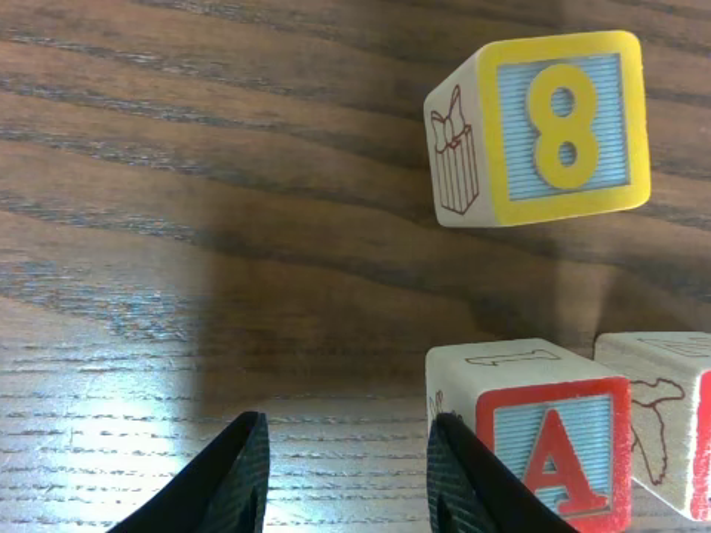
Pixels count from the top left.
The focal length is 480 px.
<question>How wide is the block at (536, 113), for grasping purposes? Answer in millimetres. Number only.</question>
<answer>39</answer>
